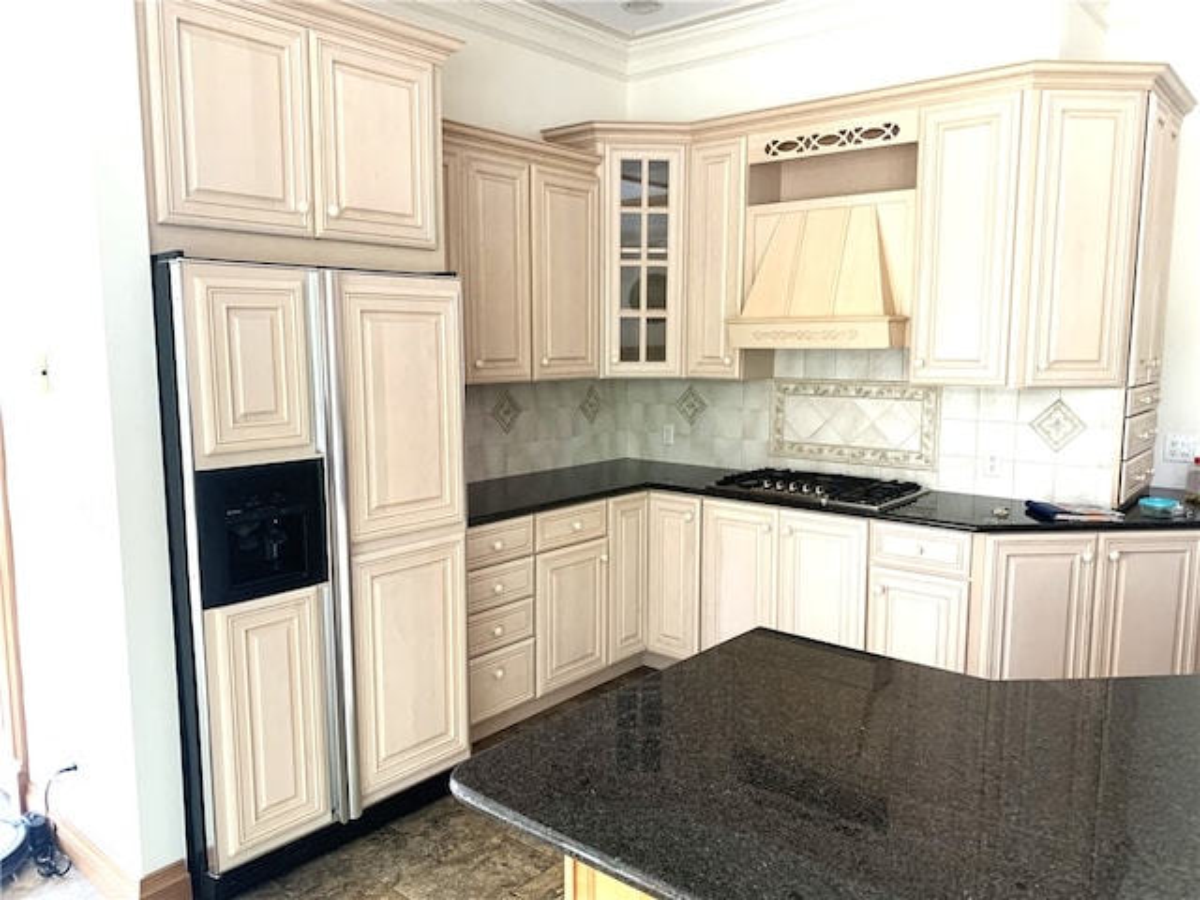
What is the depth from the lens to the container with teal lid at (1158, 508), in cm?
312.6
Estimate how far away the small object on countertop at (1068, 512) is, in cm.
310.0
